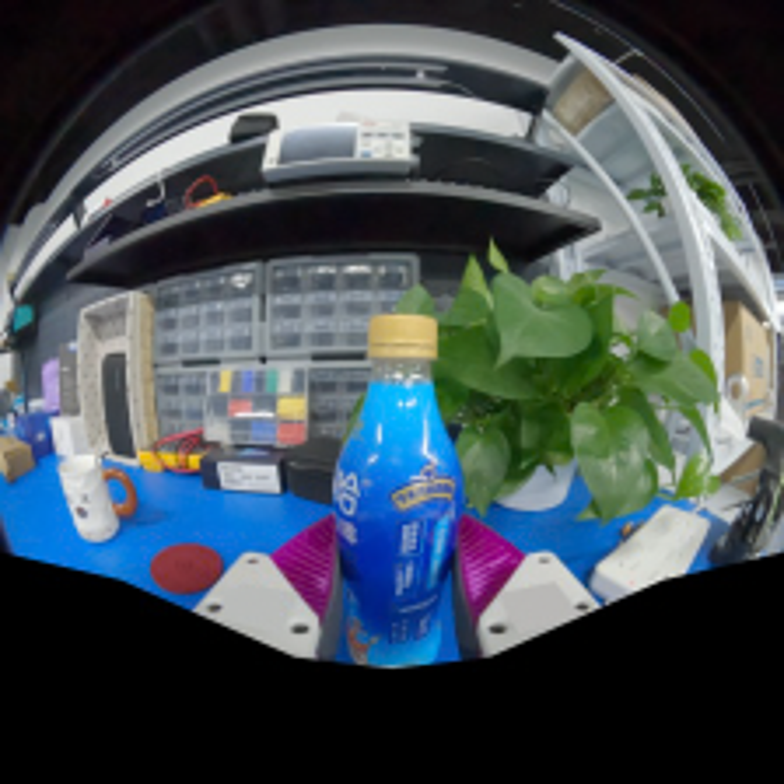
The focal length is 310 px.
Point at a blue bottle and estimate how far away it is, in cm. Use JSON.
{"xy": [397, 477], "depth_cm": 9.5}
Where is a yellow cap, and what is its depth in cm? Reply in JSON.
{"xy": [393, 337], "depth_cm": 10.3}
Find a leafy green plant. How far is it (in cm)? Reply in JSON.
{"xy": [544, 372], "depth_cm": 22.5}
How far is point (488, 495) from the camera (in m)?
0.219
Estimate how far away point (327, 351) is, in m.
0.528
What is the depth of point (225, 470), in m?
0.405
